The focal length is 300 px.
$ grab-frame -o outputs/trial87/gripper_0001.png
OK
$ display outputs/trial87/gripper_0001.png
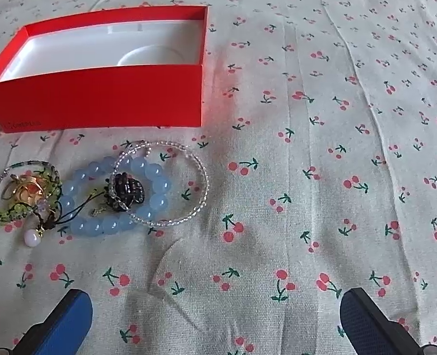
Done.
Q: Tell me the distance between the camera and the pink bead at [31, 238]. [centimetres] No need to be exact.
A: 16
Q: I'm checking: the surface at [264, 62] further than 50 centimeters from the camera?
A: no
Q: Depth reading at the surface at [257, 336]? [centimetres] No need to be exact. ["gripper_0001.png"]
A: 13
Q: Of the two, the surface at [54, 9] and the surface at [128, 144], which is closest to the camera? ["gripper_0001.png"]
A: surface at [128, 144]
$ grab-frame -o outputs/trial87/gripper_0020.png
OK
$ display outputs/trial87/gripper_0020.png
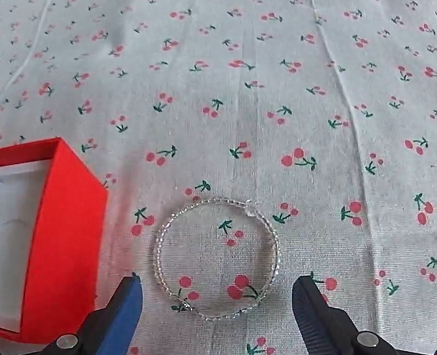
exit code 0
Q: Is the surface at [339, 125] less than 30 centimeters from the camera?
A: yes
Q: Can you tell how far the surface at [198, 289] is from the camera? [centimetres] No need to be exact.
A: 13
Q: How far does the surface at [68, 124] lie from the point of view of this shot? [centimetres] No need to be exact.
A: 19
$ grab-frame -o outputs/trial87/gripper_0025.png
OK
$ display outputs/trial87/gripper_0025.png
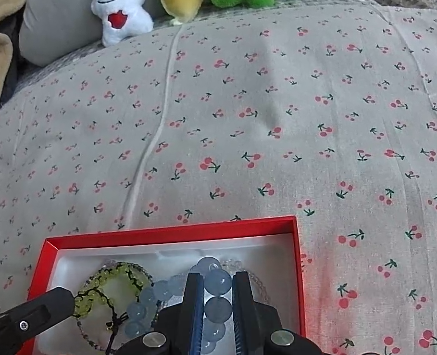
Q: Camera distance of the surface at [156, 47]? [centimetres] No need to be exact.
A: 39
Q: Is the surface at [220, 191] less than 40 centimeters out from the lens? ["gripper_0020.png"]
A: yes
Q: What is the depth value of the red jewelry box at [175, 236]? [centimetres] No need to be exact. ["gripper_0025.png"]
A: 18
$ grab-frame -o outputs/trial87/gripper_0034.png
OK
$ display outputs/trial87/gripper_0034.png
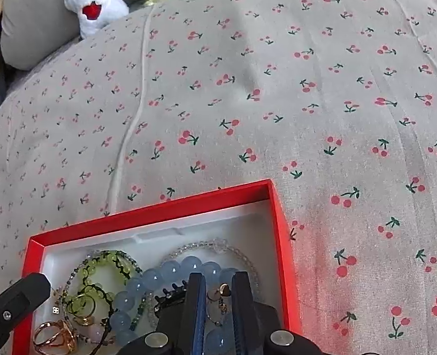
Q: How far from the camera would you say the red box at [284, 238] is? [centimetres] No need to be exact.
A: 13
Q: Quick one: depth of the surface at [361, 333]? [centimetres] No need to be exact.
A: 12
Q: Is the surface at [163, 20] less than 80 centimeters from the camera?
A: yes
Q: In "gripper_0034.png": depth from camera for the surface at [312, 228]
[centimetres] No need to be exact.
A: 17
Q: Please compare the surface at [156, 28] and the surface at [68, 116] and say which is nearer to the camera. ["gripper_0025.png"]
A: surface at [68, 116]
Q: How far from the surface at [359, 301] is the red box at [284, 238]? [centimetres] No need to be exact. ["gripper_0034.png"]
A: 6
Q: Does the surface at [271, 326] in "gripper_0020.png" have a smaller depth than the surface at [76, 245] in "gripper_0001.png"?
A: yes
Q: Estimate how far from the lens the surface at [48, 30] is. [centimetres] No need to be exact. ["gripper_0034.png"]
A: 59
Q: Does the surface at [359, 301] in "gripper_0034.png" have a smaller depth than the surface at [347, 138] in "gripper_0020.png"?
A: yes
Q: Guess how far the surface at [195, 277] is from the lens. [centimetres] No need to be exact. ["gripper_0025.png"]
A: 11
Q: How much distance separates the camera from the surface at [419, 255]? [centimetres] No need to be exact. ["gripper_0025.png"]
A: 16
